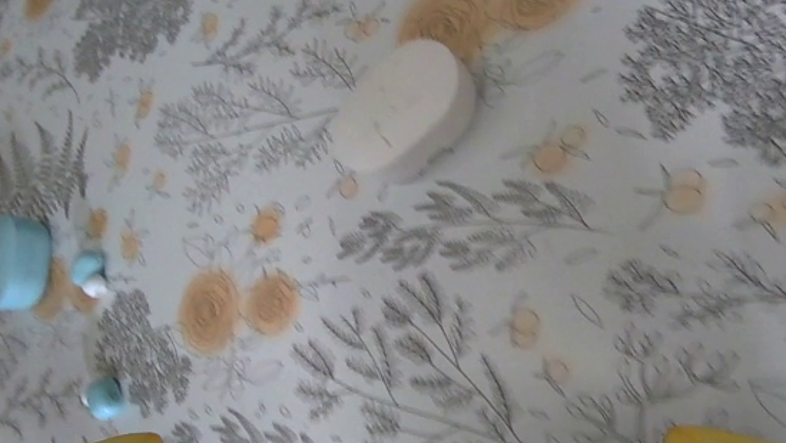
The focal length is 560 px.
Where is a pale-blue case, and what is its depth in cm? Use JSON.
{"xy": [15, 261], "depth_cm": 33.3}
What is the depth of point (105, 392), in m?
0.291
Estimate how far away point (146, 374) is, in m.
0.292
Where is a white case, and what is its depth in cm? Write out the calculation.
Location: (404, 111)
Edges: (350, 168), (458, 60)
Span in the image = √((458 - 350)² + (168 - 60)²) = 153 px
Real span ≈ 5.7 cm
Depth = focal length × real span / span in the image = 560 × 5.7 / 153 = 20.9 cm
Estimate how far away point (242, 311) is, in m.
0.267
